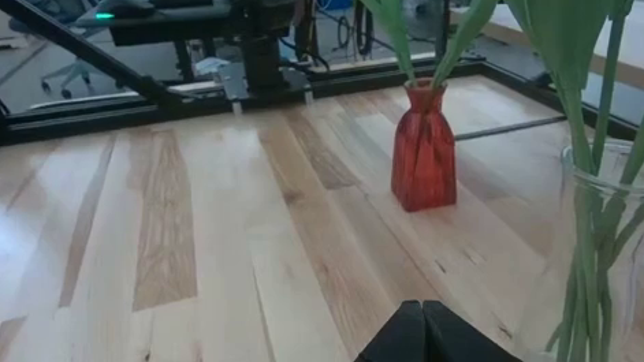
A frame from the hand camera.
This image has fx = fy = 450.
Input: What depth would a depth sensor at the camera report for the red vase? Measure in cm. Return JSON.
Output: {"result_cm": 39.5}
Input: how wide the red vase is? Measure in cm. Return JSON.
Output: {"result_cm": 5.4}
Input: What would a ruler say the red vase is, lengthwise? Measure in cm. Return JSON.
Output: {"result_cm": 11.3}
